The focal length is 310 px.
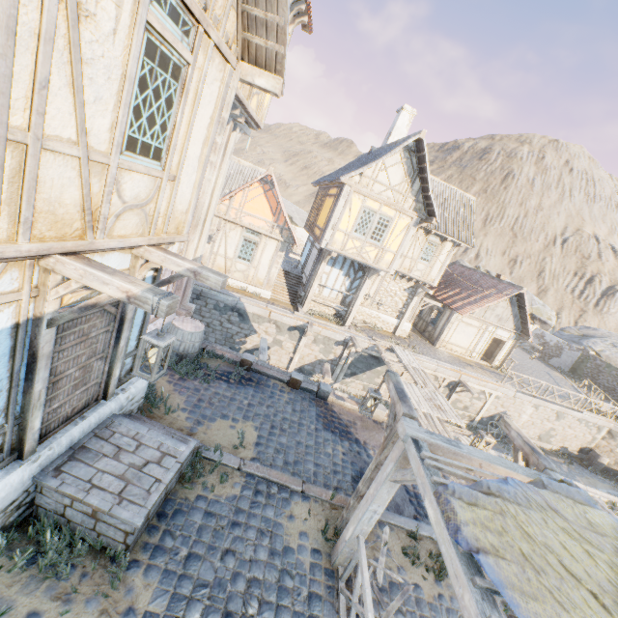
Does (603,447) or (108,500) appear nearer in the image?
(108,500)

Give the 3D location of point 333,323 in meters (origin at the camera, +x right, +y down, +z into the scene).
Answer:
(1.43, 0.87, 17.95)

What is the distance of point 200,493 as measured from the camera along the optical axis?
5.69 m

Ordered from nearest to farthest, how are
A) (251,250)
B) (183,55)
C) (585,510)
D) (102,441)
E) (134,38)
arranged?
(134,38)
(183,55)
(585,510)
(102,441)
(251,250)

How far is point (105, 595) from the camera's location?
396cm

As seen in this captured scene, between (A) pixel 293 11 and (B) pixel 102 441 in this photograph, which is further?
(A) pixel 293 11

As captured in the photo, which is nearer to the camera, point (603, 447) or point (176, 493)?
point (176, 493)

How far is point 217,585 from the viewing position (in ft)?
14.9

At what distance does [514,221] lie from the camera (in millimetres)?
68312

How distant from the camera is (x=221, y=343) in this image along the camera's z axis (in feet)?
53.1

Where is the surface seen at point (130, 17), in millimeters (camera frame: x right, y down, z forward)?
(-1695, -2770, 2939)

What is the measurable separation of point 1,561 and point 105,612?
1479mm

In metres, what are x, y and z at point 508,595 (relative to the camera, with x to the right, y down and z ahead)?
(1.69, 2.43, 2.62)

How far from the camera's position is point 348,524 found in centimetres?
541

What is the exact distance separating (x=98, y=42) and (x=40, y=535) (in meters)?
5.93

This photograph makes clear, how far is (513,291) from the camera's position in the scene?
66.9ft

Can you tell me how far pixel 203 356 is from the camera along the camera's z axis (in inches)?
382

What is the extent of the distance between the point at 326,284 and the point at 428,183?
287 inches

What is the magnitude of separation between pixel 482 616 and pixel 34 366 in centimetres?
516

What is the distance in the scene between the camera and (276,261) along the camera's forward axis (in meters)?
17.0

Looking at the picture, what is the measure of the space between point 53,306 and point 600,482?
29793mm

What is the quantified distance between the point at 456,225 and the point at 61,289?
20.1m

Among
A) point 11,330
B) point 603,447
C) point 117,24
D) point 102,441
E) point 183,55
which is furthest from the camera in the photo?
point 603,447
